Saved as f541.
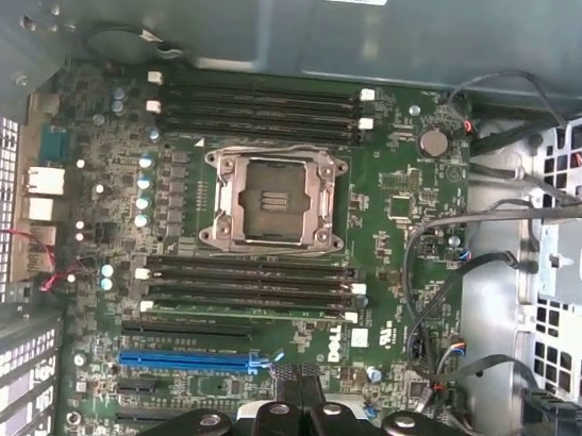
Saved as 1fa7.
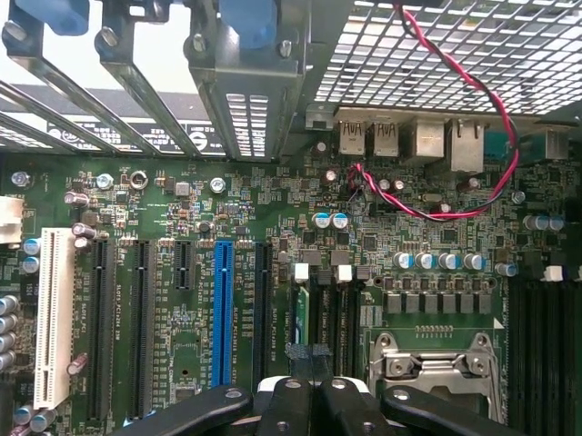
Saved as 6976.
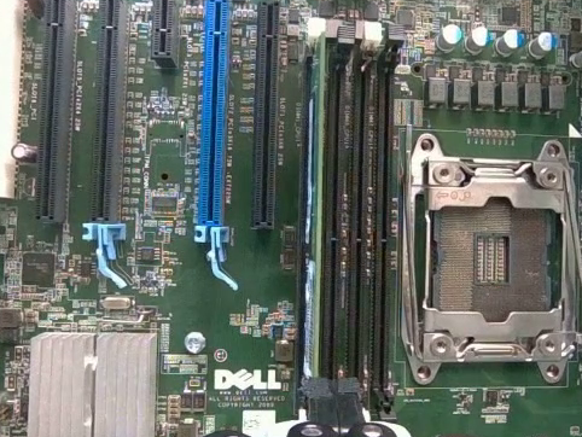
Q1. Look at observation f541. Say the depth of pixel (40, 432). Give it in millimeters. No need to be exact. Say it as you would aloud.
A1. two hundred sixty-six millimetres

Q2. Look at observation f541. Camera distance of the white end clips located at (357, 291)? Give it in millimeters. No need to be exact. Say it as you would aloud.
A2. two hundred ninety-one millimetres

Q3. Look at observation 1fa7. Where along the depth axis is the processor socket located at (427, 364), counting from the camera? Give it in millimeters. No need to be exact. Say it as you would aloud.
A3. one hundred ninety-five millimetres

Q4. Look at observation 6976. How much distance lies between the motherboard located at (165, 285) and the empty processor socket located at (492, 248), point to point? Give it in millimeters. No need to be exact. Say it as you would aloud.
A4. one hundred thirty-six millimetres

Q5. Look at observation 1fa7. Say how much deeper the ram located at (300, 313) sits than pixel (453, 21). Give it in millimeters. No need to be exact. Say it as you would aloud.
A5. eighty-two millimetres

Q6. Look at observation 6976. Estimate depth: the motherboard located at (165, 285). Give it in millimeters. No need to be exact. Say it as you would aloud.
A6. one hundred ninety-two millimetres

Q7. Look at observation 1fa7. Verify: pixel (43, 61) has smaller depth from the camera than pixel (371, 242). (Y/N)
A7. Y

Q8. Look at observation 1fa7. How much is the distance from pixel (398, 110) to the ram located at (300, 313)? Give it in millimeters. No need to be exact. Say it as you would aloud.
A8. one hundred nine millimetres

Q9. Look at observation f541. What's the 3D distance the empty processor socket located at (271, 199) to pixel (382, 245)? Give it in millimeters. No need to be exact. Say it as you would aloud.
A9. eighty-nine millimetres

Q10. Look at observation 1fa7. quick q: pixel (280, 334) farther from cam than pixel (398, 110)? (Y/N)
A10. Y

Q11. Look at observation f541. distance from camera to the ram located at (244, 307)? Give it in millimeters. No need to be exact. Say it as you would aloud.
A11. two hundred ninety-eight millimetres

